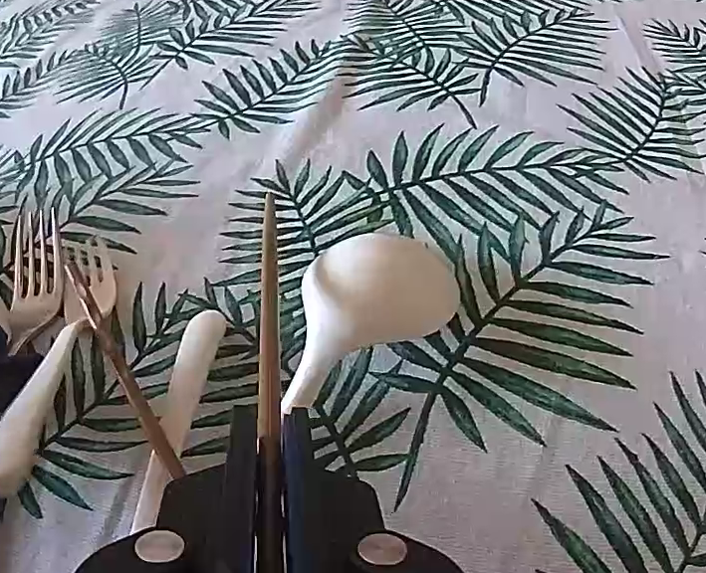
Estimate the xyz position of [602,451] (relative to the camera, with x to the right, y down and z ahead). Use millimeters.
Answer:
(80, 51, 178)

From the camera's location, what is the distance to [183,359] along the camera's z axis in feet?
0.66

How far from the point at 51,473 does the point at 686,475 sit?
211 mm

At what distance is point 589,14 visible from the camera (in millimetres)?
374

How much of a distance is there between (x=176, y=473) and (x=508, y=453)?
0.10 metres

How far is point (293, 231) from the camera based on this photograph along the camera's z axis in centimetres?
25.4

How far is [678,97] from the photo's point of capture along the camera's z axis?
0.992 feet

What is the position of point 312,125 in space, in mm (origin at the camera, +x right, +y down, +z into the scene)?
(-20, -81, 304)

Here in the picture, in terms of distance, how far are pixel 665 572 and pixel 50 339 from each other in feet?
0.78

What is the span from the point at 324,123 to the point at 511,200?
106mm

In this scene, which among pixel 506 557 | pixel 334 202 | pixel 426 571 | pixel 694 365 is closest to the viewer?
pixel 426 571

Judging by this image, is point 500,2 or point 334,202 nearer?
point 334,202

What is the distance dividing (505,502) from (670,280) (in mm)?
114

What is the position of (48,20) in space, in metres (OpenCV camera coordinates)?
(-0.277, -0.251, 0.481)

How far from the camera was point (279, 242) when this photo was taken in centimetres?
25.1

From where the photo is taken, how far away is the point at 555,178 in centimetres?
26.3

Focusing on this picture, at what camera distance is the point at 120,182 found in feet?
0.94

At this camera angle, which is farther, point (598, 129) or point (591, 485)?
point (598, 129)

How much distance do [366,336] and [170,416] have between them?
0.226 feet

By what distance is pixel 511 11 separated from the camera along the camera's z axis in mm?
380

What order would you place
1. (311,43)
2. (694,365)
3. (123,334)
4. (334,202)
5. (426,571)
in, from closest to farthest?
1. (426,571)
2. (694,365)
3. (123,334)
4. (334,202)
5. (311,43)

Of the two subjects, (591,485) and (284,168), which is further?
(284,168)

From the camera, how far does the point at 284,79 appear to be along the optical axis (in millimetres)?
340
